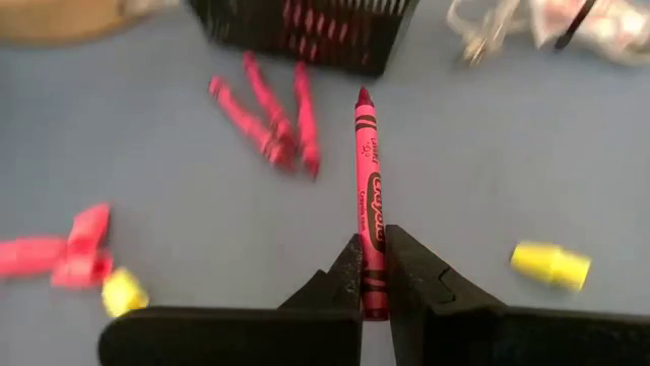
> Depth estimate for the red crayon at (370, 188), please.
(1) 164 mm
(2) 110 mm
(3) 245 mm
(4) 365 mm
2
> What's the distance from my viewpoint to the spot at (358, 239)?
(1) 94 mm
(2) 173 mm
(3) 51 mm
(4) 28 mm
1
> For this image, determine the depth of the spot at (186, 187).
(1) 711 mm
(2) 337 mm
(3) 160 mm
3
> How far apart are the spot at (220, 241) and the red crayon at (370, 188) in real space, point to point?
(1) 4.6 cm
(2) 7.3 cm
2
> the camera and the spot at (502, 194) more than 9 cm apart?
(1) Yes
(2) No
1
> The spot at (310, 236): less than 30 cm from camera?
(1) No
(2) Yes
2
